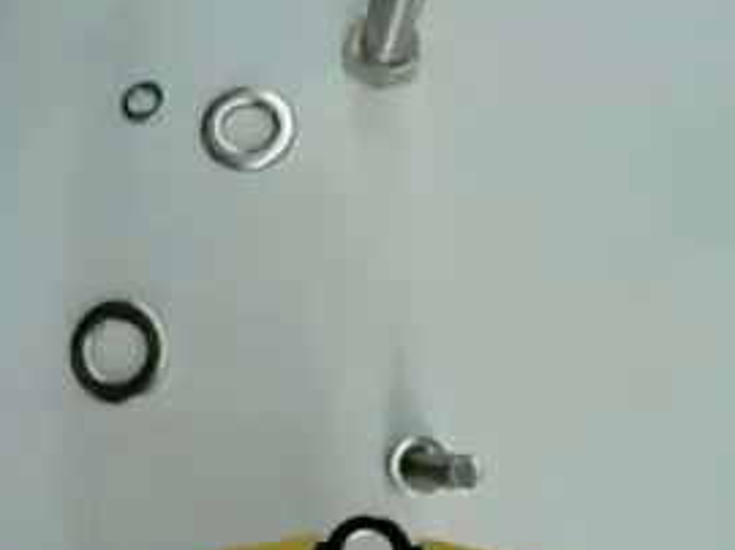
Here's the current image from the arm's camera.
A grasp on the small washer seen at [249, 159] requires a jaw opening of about 35mm.
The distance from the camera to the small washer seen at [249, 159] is 212mm.
